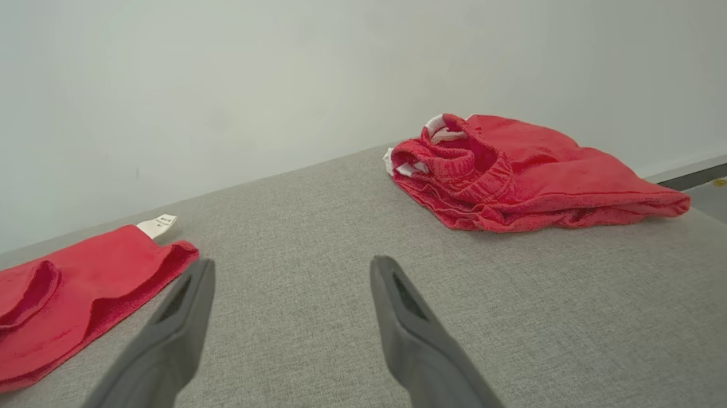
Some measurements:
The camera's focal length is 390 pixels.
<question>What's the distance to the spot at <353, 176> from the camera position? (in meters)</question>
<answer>Relative to the camera, the spot at <353, 176> sits at a depth of 0.413 m.</answer>
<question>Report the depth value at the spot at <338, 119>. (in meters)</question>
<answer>The depth of the spot at <338, 119> is 0.649 m.</answer>
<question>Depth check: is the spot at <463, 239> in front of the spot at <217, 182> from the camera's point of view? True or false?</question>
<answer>true</answer>
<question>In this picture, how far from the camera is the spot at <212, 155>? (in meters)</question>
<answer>The z-distance from the camera to the spot at <212, 155> is 0.611 m.</answer>
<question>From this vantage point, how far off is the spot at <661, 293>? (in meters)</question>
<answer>The spot at <661, 293> lies at roughly 0.234 m from the camera.</answer>
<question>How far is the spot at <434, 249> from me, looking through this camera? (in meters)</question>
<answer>The spot at <434, 249> sits 0.283 m from the camera.</answer>
